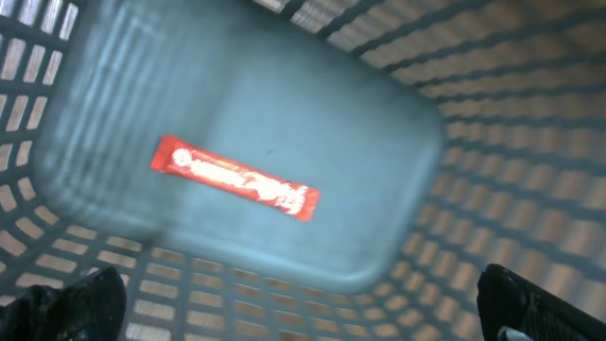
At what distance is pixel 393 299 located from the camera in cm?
34.5

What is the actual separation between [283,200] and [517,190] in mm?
199

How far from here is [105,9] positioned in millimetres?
268

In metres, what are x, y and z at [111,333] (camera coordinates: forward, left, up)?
(0.088, 0.049, -0.041)

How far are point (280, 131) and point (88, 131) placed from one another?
162 millimetres

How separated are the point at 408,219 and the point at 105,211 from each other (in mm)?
291

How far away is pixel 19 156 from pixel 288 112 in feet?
0.698

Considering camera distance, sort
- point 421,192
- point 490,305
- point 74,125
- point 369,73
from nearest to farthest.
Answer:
point 490,305 < point 74,125 < point 369,73 < point 421,192

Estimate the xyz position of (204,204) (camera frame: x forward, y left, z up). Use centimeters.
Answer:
(31.8, 9.1, -3.1)

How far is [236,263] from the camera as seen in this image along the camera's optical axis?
1.095 ft

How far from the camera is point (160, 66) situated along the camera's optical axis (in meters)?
0.288

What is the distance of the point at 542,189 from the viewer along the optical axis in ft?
0.824

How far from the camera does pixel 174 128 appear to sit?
300mm

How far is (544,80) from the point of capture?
0.229 m

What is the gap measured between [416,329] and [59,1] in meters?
0.379

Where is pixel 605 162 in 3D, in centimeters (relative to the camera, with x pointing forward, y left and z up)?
(21.5, -19.2, 0.5)

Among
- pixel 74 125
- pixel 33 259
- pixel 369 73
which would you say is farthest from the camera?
pixel 369 73

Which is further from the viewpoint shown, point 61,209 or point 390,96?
point 390,96

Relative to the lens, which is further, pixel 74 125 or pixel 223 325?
pixel 74 125

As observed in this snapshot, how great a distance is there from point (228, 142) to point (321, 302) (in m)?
0.174

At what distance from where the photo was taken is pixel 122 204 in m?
0.300

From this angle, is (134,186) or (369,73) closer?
(134,186)

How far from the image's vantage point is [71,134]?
0.919 feet
